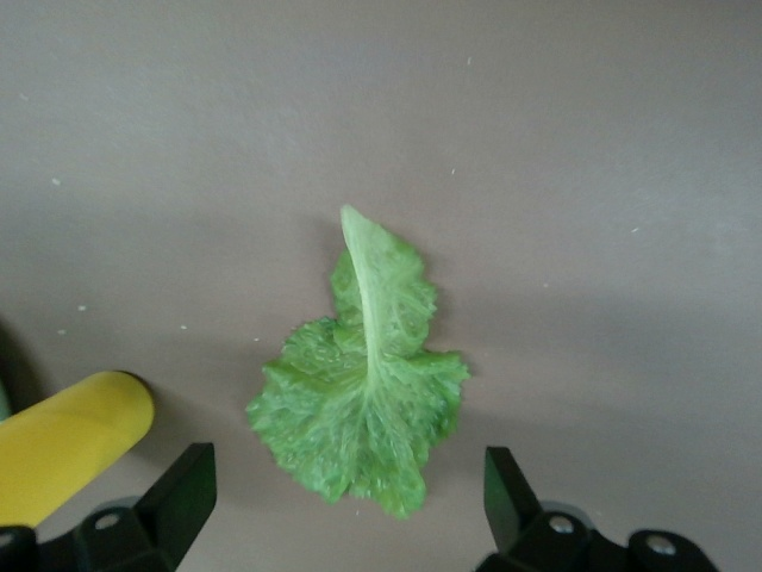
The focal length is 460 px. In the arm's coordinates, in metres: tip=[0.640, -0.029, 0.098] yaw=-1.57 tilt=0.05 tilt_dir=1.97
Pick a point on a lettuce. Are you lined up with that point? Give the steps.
Lettuce: at (363, 377)
Going straight down, the gripper lands at: (369, 380)
Error right in the picture: about -0.003 m
Error up in the picture: about 0.000 m
Picture right, in the arm's axes = (cos(yaw), sin(yaw)) = (cos(-1.57), sin(-1.57)) = (0.001, -1.000)
Picture up, in the arm's axes = (-sin(yaw), cos(yaw)) = (1.000, 0.001)
Move = error right * picture right + error up * picture up = -0.003 * (0.001, -1.000) + 0.000 * (1.000, 0.001) = (0.000, 0.003) m
New position = tip + move = (0.640, -0.029) + (0.000, 0.003) = (0.640, -0.026) m
Length of the move = sqrt(0.000^2 + 0.003^2) = 0.003 m
Lined up (within 0.02 m)? 0.003 < 0.02, so yes
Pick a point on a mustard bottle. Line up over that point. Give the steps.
Mustard bottle: at (66, 446)
Going straight down, the gripper lands at: (369, 380)
Error right in the picture: about -0.136 m
Error up in the picture: about -0.017 m
Picture right, in the arm's axes = (cos(yaw), sin(yaw)) = (cos(-1.57), sin(-1.57)) = (0.001, -1.000)
Picture up, in the arm's axes = (-sin(yaw), cos(yaw)) = (1.000, 0.001)
Move = error right * picture right + error up * picture up = -0.136 * (0.001, -1.000) + (-0.017) * (1.000, 0.001) = (-0.017, 0.136) m
New position = tip + move = (0.640, -0.029) + (-0.017, 0.136) = (0.623, 0.107) m
Length of the move = sqrt((-0.017)^2 + 0.136^2) = 0.137 m
Lined up before moving (within 0.02 m)? 0.137 >= 0.02, so no
